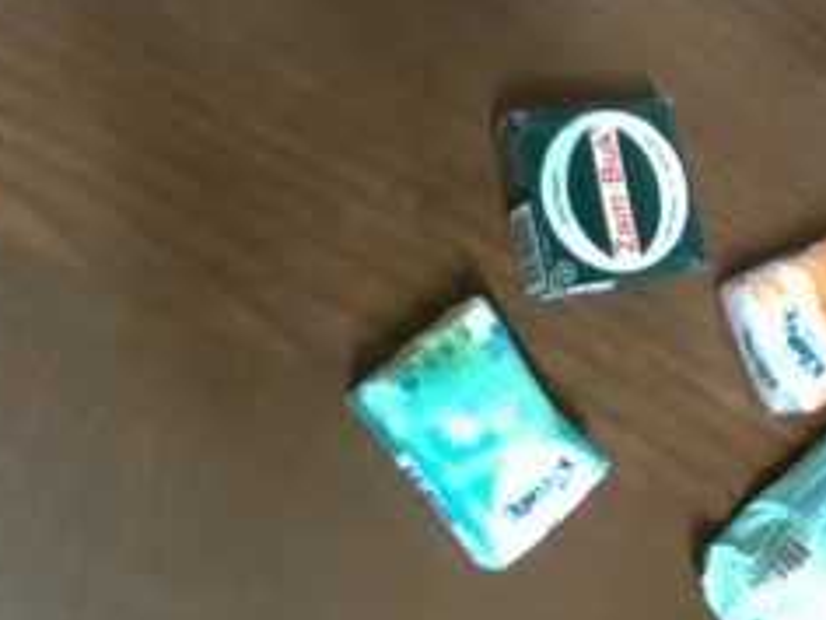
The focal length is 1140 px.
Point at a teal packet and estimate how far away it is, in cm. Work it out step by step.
Position in the image: (502, 467)
Opposite edges: (410, 342), (553, 524)
Span in the image = √((553 − 410)² + (524 − 342)²) = 231 px
Real span ≈ 7.5 cm
Distance = focal length × real span ÷ span in the image = 1140 × 7.5 ÷ 231 = 37.0 cm
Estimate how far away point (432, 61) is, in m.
0.398
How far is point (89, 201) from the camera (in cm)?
35.4
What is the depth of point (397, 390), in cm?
35.3
